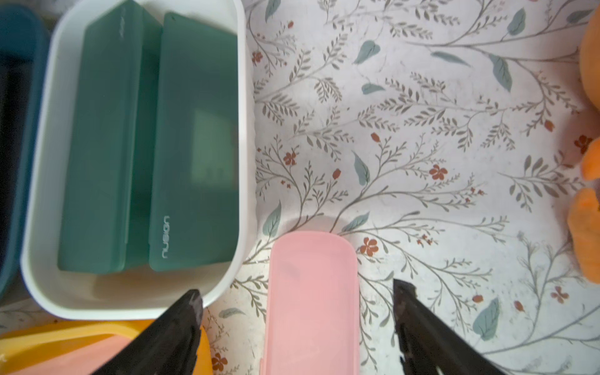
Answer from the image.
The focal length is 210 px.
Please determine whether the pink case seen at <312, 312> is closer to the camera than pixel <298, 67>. yes
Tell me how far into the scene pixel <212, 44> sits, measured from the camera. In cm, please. 18.8 centimeters
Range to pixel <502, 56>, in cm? 20.6 centimeters
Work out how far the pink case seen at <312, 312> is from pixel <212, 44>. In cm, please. 23.9 centimeters
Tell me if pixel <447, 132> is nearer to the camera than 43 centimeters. yes
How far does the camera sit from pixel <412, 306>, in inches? 3.3 inches
